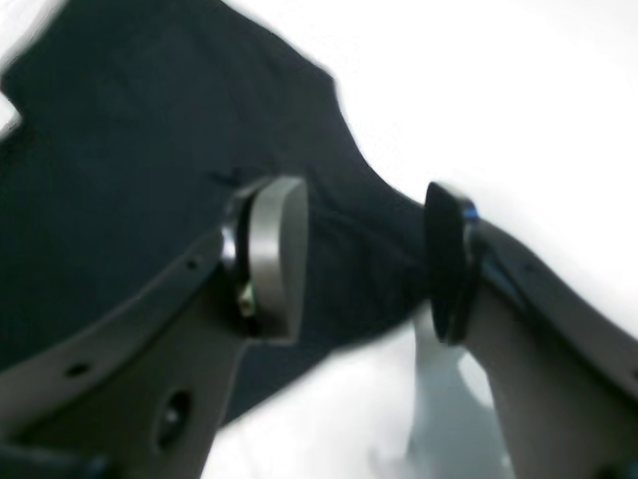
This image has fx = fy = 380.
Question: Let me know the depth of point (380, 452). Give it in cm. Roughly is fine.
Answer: 21 cm.

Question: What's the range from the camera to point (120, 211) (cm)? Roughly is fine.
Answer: 32 cm.

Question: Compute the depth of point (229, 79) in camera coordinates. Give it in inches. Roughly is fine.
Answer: 12 in.

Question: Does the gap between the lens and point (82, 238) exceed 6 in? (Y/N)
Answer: Y.

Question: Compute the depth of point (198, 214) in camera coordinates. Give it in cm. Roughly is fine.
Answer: 29 cm.

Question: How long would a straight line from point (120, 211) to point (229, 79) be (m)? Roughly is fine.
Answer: 0.14 m.

